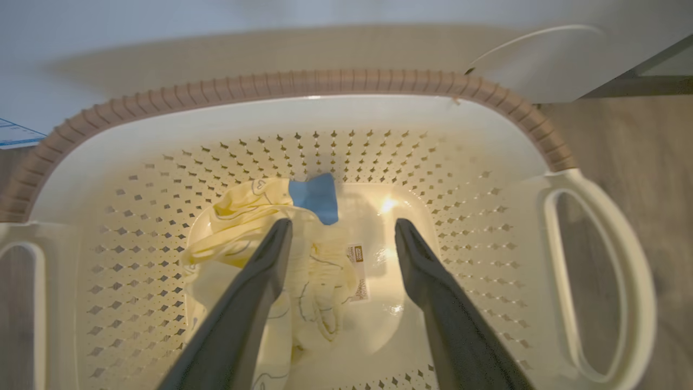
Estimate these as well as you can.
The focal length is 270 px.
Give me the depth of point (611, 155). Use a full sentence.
Seen from the camera, point (611, 155) lies at a depth of 33.8 cm.
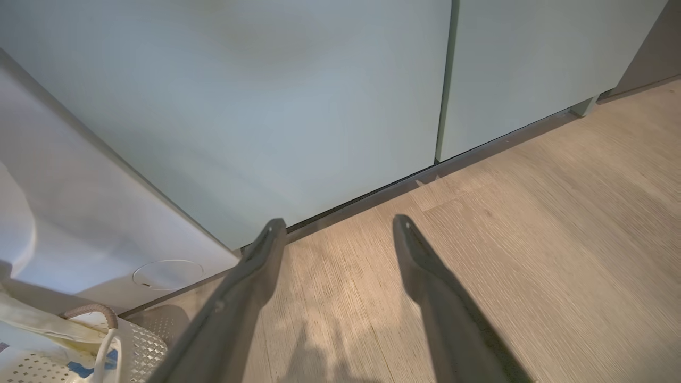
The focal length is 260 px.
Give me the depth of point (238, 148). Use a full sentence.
Seen from the camera, point (238, 148) lies at a depth of 32.1 cm.
